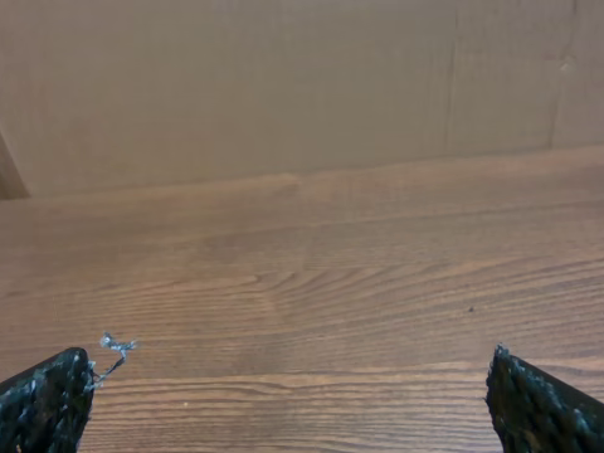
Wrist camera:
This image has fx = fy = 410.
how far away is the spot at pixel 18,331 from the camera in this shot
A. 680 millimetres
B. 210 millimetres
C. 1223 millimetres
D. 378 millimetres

D.

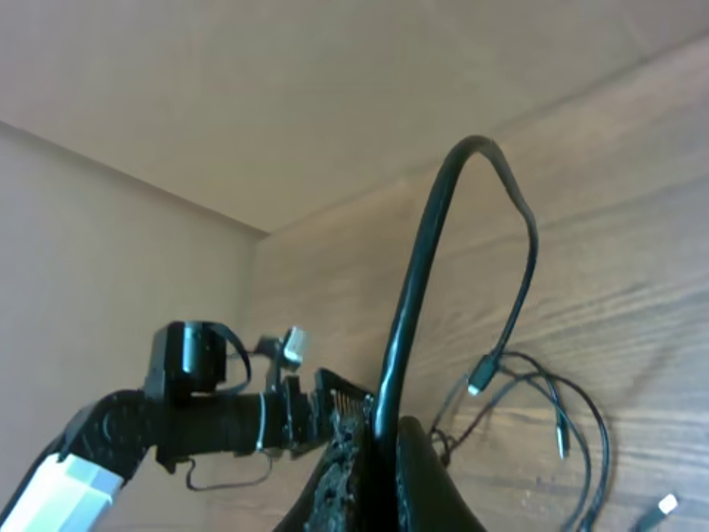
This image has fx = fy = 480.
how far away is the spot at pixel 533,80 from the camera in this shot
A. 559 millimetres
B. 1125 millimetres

A.

